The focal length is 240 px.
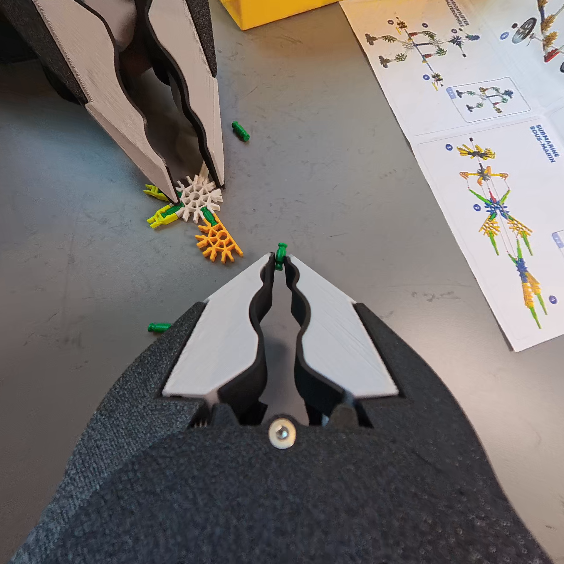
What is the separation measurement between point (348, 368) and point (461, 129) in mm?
271

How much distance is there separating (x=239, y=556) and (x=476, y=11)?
0.46 metres

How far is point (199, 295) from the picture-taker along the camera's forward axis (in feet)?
0.54

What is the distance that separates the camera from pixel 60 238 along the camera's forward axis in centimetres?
16.5

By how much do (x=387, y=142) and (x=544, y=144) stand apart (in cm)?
15.4

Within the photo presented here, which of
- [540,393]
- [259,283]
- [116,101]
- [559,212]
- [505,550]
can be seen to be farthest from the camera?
[559,212]

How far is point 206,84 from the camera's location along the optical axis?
14.9 centimetres

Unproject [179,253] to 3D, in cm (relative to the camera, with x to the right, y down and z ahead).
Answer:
(-7.4, -2.0, 17.0)

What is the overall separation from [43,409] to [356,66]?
0.37 metres

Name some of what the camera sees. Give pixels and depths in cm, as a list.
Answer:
- mottled grey table (335,198): 19.2 cm

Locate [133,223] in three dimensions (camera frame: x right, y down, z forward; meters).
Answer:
(-0.108, -0.043, 0.173)

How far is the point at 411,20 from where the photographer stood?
25.5 centimetres

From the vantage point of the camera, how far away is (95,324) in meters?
0.15

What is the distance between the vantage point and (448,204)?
20.0 cm

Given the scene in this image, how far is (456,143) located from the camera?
217mm

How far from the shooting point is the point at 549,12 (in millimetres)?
219

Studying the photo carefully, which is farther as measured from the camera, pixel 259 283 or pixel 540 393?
pixel 540 393

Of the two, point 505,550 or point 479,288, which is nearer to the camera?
point 505,550
